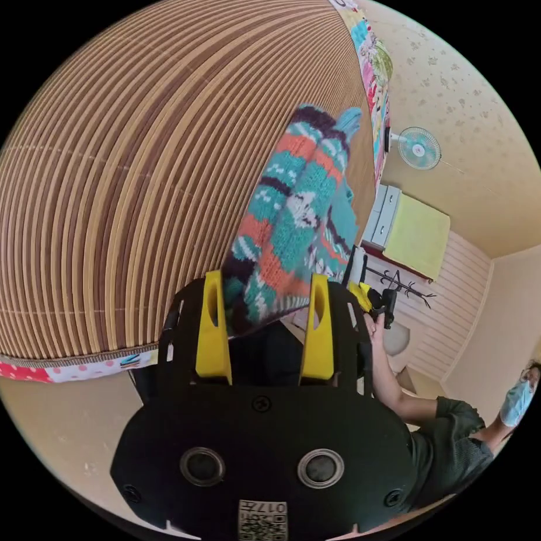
Can you tell how far pixel [373, 262] is from the camera? Roughly is fine.
=> That's 2.3 m.
Where along the depth axis is pixel [393, 241], counting from the camera? Roughly is fine.
=> Estimated at 2.0 m.
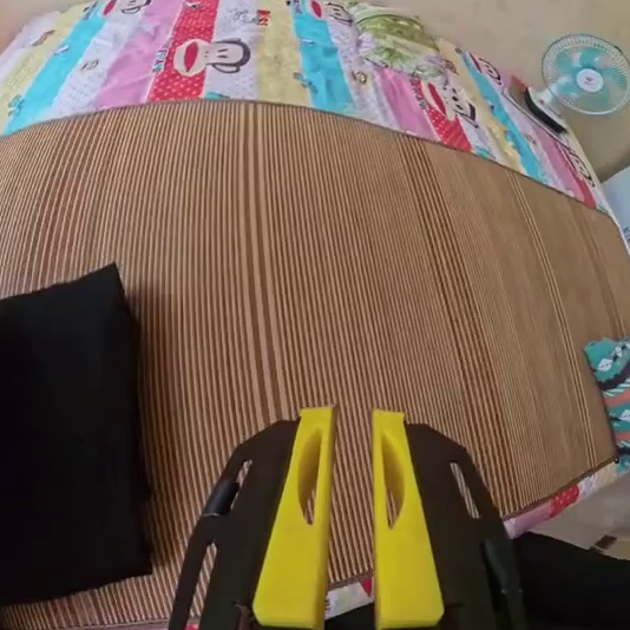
Can you tell how far pixel [401, 261] is from the camera? Roughly is fine.
=> That's 0.6 m.
Where along the depth axis is pixel [588, 404], counting from the camera? Roughly is fine.
=> Estimated at 0.6 m.
